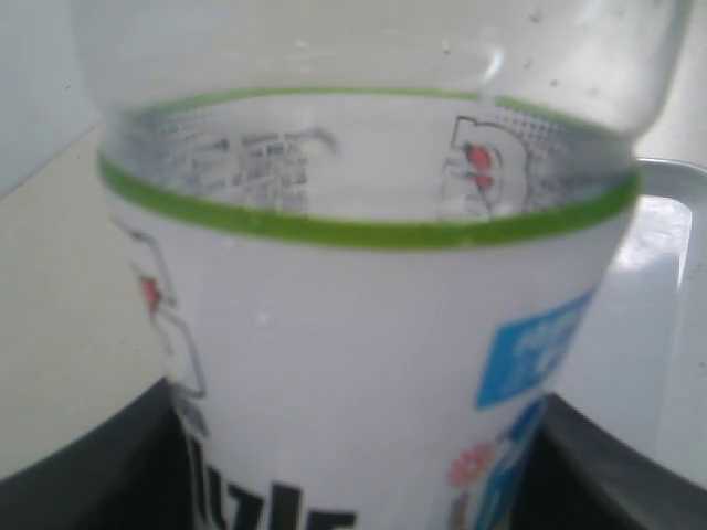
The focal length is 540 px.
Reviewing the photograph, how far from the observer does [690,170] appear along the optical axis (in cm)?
24.8

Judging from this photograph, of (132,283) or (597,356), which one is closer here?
(597,356)

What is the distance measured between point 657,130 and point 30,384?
0.353m

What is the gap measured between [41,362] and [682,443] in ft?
0.950

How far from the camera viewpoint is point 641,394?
19.5cm

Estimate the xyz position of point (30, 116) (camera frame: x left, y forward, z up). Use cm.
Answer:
(26.2, 44.8, 10.1)

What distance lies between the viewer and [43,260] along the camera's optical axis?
1.184 feet

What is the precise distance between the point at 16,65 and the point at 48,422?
1.008 ft

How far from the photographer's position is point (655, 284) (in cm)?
22.9

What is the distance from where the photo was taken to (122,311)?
305 millimetres

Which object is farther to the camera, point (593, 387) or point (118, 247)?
point (118, 247)

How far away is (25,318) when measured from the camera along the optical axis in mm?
316

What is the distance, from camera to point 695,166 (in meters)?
0.248

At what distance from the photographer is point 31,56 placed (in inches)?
17.28

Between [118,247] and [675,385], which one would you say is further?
[118,247]

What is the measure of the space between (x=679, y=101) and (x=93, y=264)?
0.362 meters

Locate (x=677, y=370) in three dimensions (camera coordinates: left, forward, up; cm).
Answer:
(-11.8, 19.9, -4.7)

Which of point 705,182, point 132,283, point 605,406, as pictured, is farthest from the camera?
point 132,283

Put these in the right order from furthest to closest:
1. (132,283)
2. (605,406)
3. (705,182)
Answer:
(132,283)
(705,182)
(605,406)

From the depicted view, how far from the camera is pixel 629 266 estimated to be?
0.238 m

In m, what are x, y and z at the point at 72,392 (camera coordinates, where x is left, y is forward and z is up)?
(0.135, 0.265, -0.073)

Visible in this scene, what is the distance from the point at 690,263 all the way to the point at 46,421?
11.55 inches

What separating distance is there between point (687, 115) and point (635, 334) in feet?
0.483
